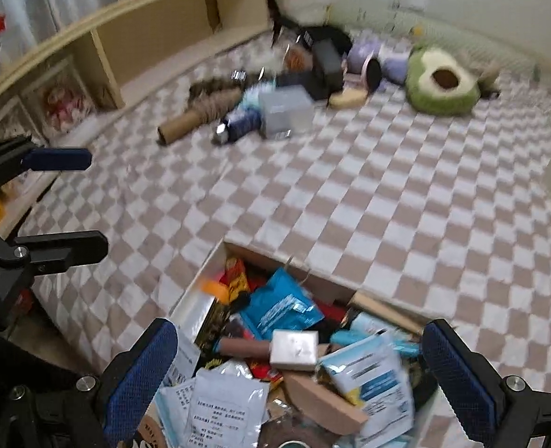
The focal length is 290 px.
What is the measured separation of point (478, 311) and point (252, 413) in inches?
11.09

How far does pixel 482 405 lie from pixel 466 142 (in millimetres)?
583

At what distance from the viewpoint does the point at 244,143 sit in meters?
0.54

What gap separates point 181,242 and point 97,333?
0.588ft

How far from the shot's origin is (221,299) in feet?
0.96

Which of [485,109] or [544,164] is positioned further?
[485,109]

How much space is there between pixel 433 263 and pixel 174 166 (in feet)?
1.51

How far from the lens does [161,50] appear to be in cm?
89.5

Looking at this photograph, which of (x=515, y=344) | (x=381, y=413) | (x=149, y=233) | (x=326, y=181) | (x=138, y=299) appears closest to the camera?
(x=381, y=413)

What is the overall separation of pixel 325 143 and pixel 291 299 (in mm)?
350

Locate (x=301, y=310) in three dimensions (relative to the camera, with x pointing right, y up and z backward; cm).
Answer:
(2.3, -8.0, -25.8)

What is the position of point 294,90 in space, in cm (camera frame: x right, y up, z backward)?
(3.4, 27.0, -54.2)

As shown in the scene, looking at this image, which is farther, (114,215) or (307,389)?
(114,215)

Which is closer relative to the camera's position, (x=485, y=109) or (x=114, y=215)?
(x=114, y=215)

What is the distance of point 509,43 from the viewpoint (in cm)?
71.3

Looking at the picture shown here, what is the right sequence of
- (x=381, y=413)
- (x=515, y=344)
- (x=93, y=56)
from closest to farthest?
(x=381, y=413) → (x=515, y=344) → (x=93, y=56)

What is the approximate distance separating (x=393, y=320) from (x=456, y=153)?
1.274 ft

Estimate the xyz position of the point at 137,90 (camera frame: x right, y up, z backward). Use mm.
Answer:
(-420, 399, -732)

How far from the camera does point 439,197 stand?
0.40 meters

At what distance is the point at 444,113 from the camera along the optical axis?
0.54m

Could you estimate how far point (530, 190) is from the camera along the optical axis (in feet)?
1.26

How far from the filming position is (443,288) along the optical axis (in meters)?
0.30

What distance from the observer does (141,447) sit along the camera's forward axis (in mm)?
200
